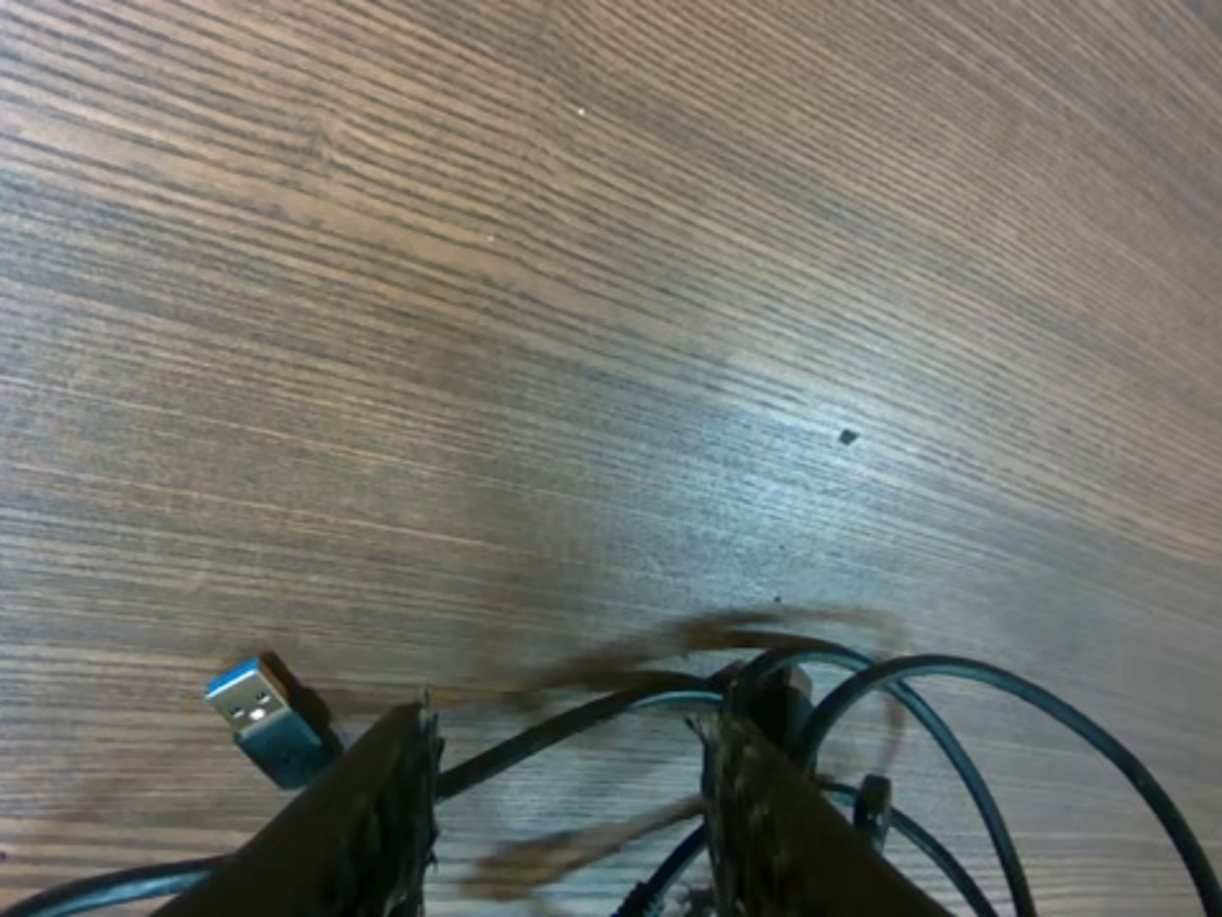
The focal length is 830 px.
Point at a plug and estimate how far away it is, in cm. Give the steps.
Location: (267, 708)
Edges: (241, 749), (306, 691)
Size in the image = √((306 - 241)² + (749 - 691)²) = 87 px
True size ≈ 1.7 cm
Distance = focal length × true size / size in the image = 830 × 1.7 / 87 = 16.2 cm
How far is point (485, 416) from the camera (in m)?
0.18
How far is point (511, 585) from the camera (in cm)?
19.4
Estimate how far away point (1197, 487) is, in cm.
30.7
